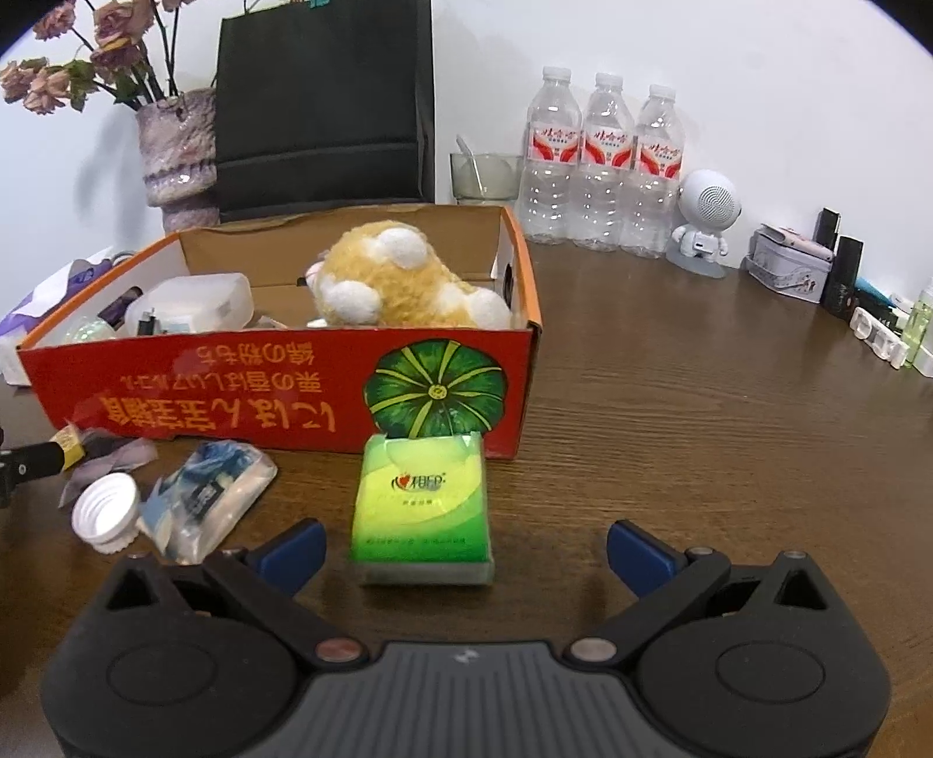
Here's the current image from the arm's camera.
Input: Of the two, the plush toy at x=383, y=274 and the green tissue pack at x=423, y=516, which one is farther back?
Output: The plush toy
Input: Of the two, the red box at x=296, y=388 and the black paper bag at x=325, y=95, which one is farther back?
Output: The black paper bag
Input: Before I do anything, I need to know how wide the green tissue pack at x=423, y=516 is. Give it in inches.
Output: 1.9 in
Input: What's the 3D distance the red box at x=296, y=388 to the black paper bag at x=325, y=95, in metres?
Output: 0.381 m
